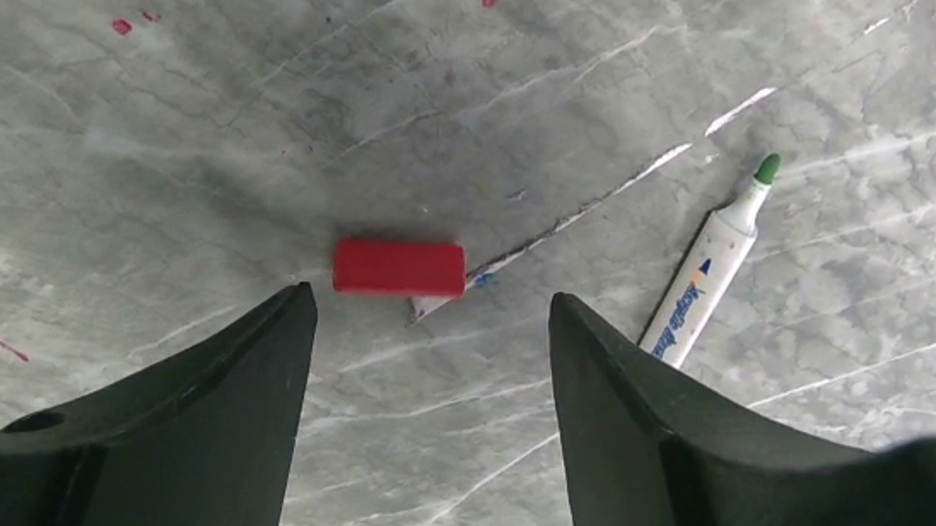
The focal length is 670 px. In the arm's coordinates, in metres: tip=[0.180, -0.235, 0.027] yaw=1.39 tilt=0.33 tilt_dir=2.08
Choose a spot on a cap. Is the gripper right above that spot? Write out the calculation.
Cap: at (400, 268)
Where the gripper would land: (418, 266)
Offset right in the picture ~ -0.005 m
Offset up in the picture ~ -0.001 m
Picture right, in the arm's axes = (cos(yaw), sin(yaw)) = (cos(1.39), sin(1.39)) = (0.180, 0.984)
Picture up, in the arm's axes = (-sin(yaw), cos(yaw)) = (-0.984, 0.180)
Move = offset right * picture right + offset up * picture up = -0.005 * (0.180, 0.984) + (-0.001) * (-0.984, 0.180) = (0.000, -0.005) m
Target = tip + move = (0.180, -0.235) + (0.000, -0.005) = (0.180, -0.240) m
Length of the move = sqrt(0.000**2 + (-0.005)**2) = 0.005 m
Lined up (within 0.02 m)? 0.005 < 0.02, so yes
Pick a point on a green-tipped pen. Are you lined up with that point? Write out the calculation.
Green-tipped pen: at (711, 268)
Where the gripper would land: (418, 266)
Offset right in the picture ~ 0.077 m
Offset up in the picture ~ -0.012 m
Picture right, in the arm's axes = (cos(yaw), sin(yaw)) = (cos(1.39), sin(1.39)) = (0.180, 0.984)
Picture up, in the arm's axes = (-sin(yaw), cos(yaw)) = (-0.984, 0.180)
Move = offset right * picture right + offset up * picture up = 0.077 * (0.180, 0.984) + (-0.012) * (-0.984, 0.180) = (0.026, 0.074) m
Target = tip + move = (0.180, -0.235) + (0.026, 0.074) = (0.206, -0.161) m
Length of the move = sqrt(0.026**2 + 0.074**2) = 0.078 m
Lined up (within 0.02 m)? 0.078 >= 0.02, so no
